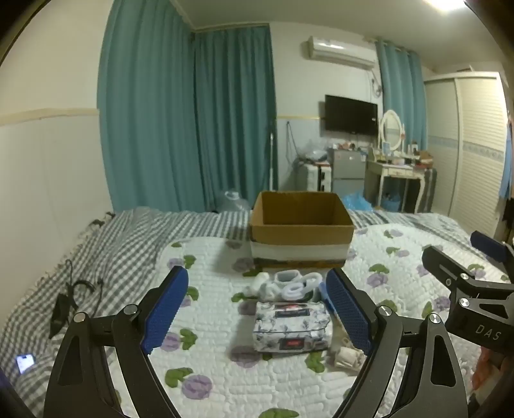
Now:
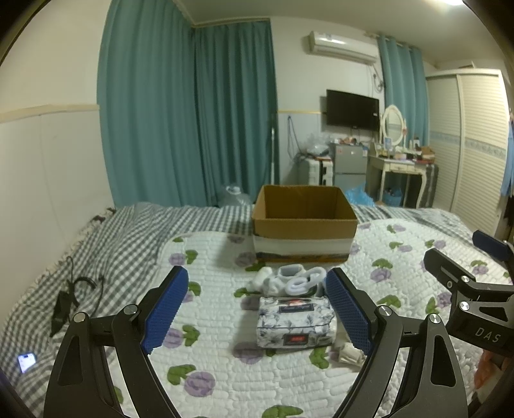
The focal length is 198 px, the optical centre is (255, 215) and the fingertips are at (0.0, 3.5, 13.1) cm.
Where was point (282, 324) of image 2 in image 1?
[278, 328]
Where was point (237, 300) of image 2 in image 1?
[234, 304]
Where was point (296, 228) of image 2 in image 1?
[293, 234]
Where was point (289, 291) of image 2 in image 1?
[286, 296]
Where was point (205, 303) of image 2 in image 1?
[202, 307]
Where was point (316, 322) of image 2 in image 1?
[312, 327]
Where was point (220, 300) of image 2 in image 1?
[217, 305]
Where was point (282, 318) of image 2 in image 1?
[278, 322]
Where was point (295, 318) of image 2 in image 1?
[291, 323]
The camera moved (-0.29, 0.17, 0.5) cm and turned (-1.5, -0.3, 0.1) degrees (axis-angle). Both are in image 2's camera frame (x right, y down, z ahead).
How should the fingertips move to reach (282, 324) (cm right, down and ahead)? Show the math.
Match in image 1: (278, 328)
Lens distortion: too large to triangulate
Depth ≈ 23.5 cm
Right of the camera ≈ 3.6 cm
Down from the camera ≈ 14.5 cm
From the fingertips = (right, down, depth) − fingertips = (3.6, 14.5, 23.5) − (0.0, 3.5, 13.1) = (3.6, 11.0, 10.4) cm
Between the fingers? no
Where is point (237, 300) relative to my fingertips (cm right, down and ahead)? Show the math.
Match in image 1: (234, 304)
Lens distortion: small
Without the rotation = (234, 304) rotated by (1.5, 0.3, -0.1) degrees = (235, 298)
Disparity in x = 235 − 237 = -2 px, too small to triangulate
Depth ≈ 34.4 cm
Right of the camera ≈ -3.3 cm
Down from the camera ≈ 15.8 cm
From the fingertips = (right, down, depth) − fingertips = (-3.3, 15.8, 34.4) − (0.0, 3.5, 13.1) = (-3.3, 12.3, 21.3) cm
Between the fingers? no
